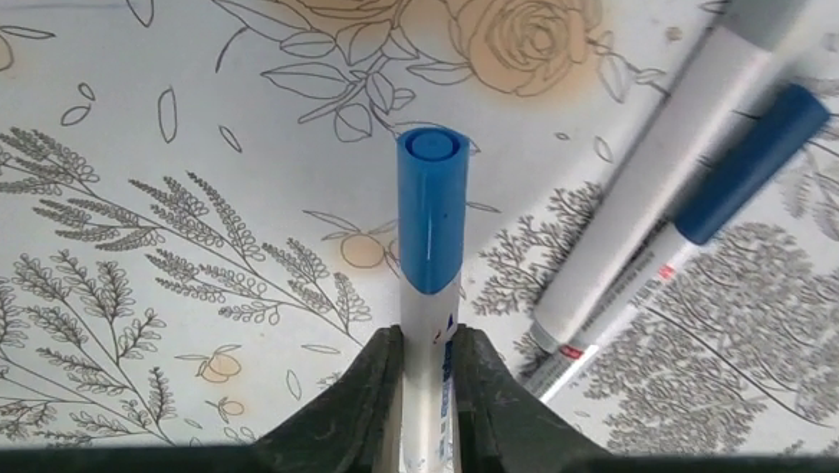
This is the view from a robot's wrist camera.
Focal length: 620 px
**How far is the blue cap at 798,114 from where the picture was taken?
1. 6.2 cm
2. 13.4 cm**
2

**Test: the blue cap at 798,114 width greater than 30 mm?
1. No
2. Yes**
1

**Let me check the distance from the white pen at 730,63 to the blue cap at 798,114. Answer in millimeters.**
23 mm.

